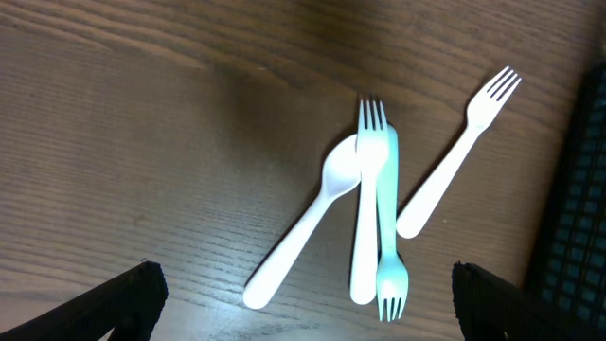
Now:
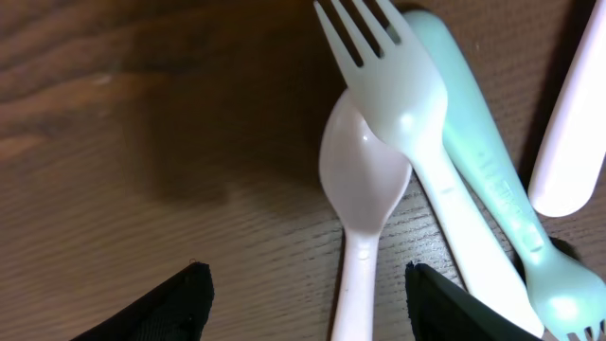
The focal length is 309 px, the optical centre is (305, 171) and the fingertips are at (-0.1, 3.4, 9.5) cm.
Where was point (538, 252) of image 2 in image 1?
[389, 249]
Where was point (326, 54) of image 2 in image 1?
[355, 119]
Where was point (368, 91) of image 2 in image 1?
[364, 138]
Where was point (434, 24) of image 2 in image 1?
[393, 132]
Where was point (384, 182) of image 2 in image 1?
[348, 178]
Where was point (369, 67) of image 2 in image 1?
[368, 131]
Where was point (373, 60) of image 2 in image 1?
[371, 129]
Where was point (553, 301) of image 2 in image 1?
[384, 279]
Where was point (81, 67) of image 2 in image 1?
[256, 59]
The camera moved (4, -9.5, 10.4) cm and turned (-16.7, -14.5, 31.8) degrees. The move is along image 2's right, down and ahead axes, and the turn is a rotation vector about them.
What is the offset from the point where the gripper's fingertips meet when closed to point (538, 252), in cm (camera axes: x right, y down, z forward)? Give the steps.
Same point in image 1: (389, 249)
Lens distortion: small
Corrected for the turn = (389, 249) rotated by (16.7, 14.5, -31.8) degrees = (484, 80)
Disparity in y = 80 - 252 = -172 px
Pixels from centre = 80 - 171 = -91 px
Depth = (focal length * move down - pixels from centre * move ahead) / disparity = (309 * (-9.5) - (-91) * 10.4) / (-172) = (-2935.5 - (-946.4)) / (-172) = -1989.1 / (-172) = 11.6 cm
Right of the camera ≈ 8.9 cm
Down from the camera ≈ 3.1 cm
From the fingertips = (right, down, depth) - fingertips = (8.9, 3.1, 11.6) - (-0.1, 3.4, 9.5) = (9.0, -0.3, 2.1) cm
Between the fingers? no
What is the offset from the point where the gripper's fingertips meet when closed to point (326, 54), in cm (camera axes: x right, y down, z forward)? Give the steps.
Same point in image 1: (355, 119)
Lens distortion: small
Corrected for the turn = (355, 119) rotated by (16.7, 14.5, -31.8) degrees = (377, -31)
Disparity in y = -31 - 54 = -85 px
Pixels from centre = -31 - 171 = -202 px
Depth = (focal length * move down - pixels from centre * move ahead) / disparity = (309 * (-9.5) - (-202) * 10.4) / (-85) = (-2935.5 - (-2100.8)) / (-85) = -834.7 / (-85) = 9.8 cm
Right of the camera = (x - centre x) * depth / focal length = (326 - 305) * 9.8 / 309 = 0.7 cm
Down from the camera = (y - centre y) * depth / focal length = (54 - 171) * 9.8 / 309 = -3.7 cm
From the fingertips = (right, down, depth) - fingertips = (0.7, -3.7, 9.8) - (-0.1, 3.4, 9.5) = (0.8, -7.1, 0.3) cm
Between the fingers? no
